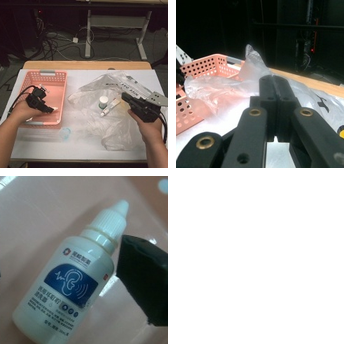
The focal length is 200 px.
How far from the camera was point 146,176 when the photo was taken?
0.12 metres

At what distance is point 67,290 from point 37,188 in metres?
0.07

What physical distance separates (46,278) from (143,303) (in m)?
0.04

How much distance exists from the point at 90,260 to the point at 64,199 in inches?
1.92

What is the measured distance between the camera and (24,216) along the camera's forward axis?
4.45 inches

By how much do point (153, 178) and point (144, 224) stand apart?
28 millimetres

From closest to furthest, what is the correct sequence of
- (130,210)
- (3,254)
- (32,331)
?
1. (32,331)
2. (3,254)
3. (130,210)

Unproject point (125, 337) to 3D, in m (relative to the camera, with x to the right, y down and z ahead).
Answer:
(0.025, 0.048, 0.129)

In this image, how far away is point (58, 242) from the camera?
0.389 ft

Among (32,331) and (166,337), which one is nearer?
(32,331)

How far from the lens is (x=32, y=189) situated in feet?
0.38

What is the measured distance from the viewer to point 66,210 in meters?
0.12

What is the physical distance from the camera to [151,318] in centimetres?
8.6

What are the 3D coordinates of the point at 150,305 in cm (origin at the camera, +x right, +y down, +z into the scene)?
(2.6, 1.8, 8.6)

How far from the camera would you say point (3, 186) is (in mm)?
110

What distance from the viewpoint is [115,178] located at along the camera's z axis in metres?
0.13

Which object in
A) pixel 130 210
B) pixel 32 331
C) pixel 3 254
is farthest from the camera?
pixel 130 210

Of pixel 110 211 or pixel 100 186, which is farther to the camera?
pixel 100 186

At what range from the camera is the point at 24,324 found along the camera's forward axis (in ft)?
0.29

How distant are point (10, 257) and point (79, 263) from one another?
45 mm

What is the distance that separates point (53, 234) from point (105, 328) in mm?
66

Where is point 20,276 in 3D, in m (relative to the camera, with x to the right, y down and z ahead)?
(-0.037, 0.010, 0.111)

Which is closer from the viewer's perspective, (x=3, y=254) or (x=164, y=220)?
(x=3, y=254)
